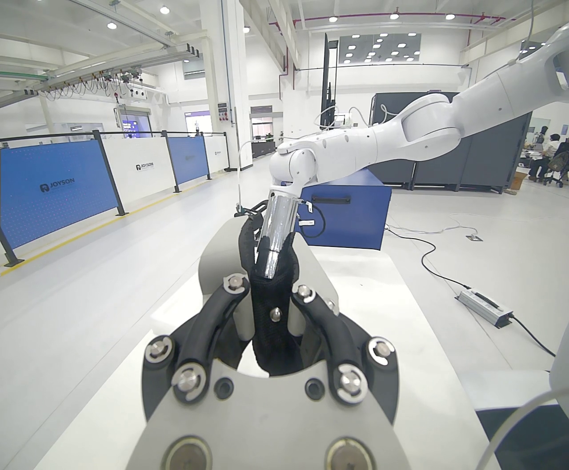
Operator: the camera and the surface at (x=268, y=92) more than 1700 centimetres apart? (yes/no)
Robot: no
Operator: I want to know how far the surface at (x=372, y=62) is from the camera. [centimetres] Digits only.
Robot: 628.0
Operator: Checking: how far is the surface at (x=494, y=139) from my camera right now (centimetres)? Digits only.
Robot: 318.8
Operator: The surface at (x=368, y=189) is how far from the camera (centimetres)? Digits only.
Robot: 73.1
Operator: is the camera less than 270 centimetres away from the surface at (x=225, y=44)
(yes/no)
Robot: no
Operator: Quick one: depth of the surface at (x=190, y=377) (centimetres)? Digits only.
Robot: 6.1
